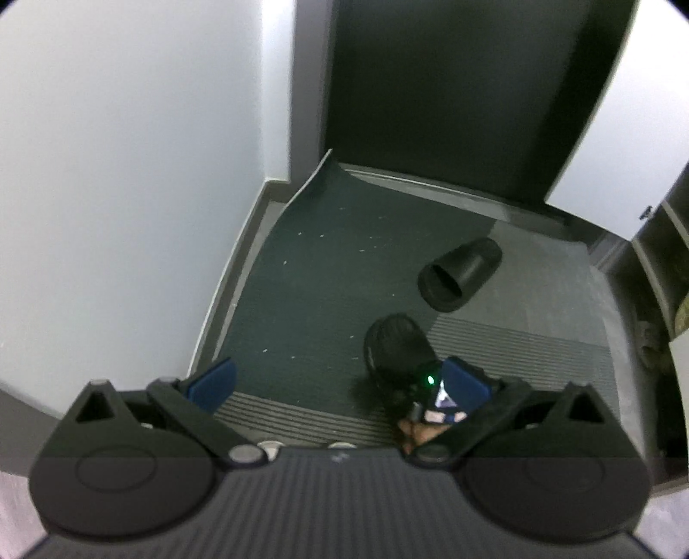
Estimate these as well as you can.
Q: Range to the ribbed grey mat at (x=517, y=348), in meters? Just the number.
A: 0.632
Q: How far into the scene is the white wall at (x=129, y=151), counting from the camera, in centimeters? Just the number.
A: 25.3
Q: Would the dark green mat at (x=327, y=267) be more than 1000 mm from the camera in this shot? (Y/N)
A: N.
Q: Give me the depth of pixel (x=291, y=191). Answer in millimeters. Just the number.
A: 793
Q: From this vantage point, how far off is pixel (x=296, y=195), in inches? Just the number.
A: 29.5
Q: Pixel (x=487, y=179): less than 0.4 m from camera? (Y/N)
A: N.
